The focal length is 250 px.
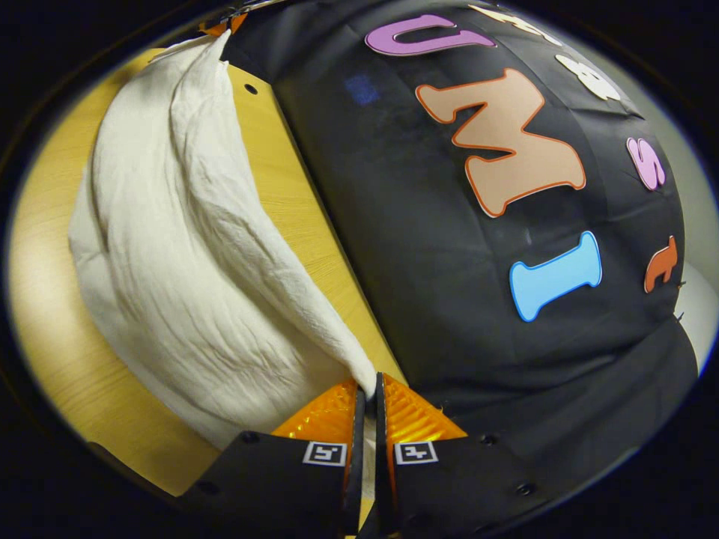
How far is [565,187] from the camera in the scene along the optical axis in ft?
1.227

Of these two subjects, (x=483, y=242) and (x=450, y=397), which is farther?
(x=450, y=397)

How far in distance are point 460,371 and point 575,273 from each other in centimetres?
44.6

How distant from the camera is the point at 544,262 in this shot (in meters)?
0.456

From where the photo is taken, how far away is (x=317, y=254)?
0.492m

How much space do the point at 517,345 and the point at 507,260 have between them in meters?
0.270

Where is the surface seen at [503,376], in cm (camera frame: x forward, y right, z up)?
(55.3, 42.6, -36.2)

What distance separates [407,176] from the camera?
1.683ft

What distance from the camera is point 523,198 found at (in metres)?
0.436

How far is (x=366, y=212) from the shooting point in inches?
22.03

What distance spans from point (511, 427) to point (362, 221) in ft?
2.843

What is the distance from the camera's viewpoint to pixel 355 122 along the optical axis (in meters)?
0.494

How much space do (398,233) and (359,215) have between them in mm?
107

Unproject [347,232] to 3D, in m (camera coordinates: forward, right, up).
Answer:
(0.596, -0.029, 0.106)

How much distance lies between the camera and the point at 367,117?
478mm

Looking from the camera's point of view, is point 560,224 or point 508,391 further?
point 508,391

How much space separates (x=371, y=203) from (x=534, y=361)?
675 mm

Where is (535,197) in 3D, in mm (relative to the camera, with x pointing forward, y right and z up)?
(423, 403, 194)

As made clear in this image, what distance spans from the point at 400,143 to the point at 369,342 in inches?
21.40

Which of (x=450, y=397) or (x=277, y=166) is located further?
(x=450, y=397)

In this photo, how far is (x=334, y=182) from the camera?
0.576 m
